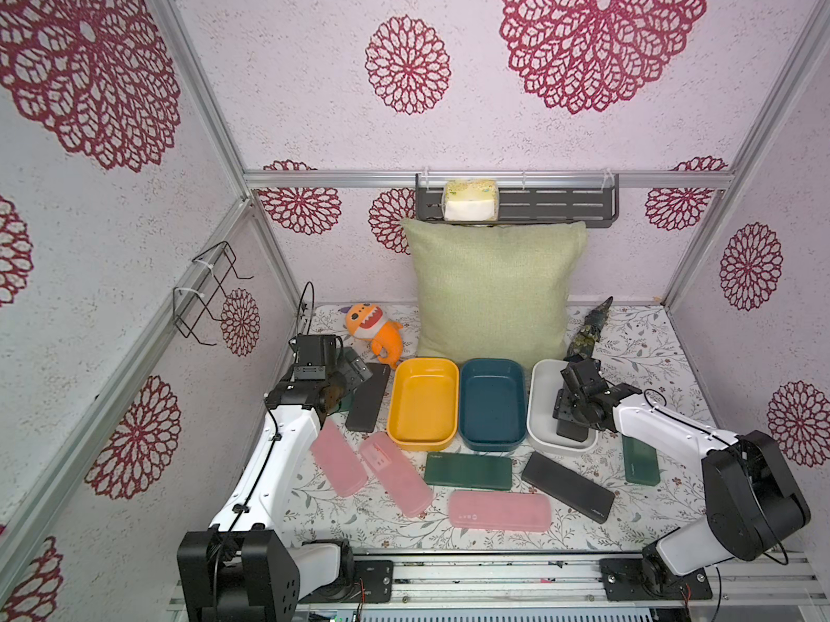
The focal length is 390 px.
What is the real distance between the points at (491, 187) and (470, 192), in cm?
5.2
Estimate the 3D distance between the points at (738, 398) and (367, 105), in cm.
110.6
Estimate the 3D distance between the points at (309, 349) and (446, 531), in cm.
48.0
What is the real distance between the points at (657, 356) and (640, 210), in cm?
40.8
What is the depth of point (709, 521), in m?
0.492
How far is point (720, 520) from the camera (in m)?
0.474
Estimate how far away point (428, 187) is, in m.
0.944
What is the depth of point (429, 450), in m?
0.929
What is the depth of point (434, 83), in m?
0.808
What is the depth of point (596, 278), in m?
1.229
